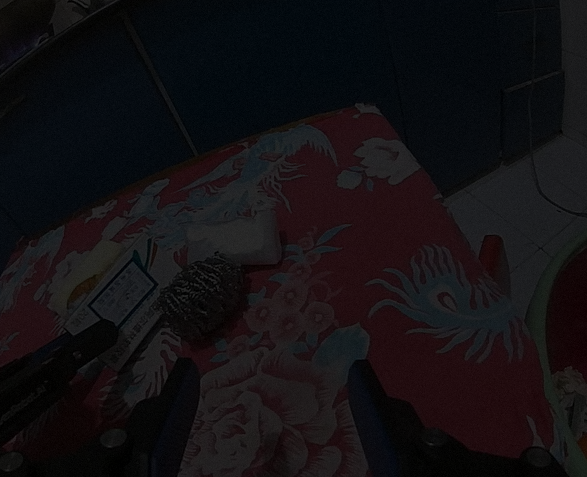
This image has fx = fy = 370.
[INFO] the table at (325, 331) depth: 0.20 metres
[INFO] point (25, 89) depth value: 0.46 metres
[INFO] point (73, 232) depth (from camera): 0.42 metres
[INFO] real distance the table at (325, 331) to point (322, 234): 0.08 metres
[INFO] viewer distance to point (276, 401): 0.18 metres
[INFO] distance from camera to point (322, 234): 0.26 metres
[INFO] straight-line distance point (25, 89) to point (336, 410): 0.66 metres
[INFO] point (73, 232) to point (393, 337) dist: 0.42 metres
